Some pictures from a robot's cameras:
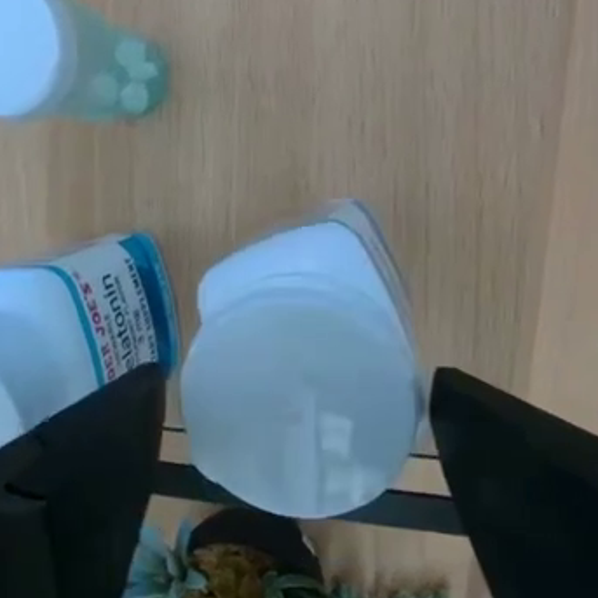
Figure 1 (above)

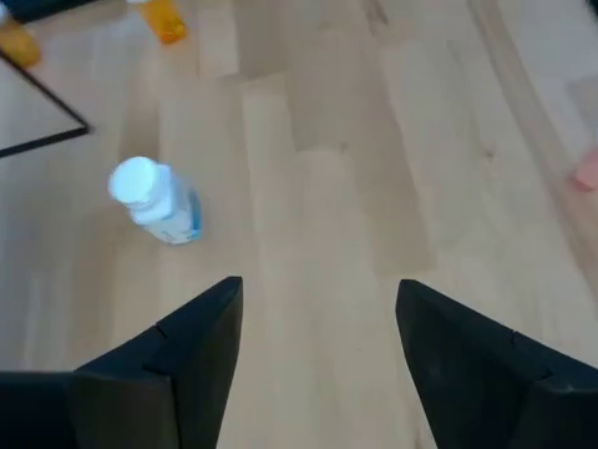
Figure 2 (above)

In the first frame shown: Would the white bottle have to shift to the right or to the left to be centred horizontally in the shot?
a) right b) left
a)
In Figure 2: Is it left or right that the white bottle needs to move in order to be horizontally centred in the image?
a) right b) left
a)
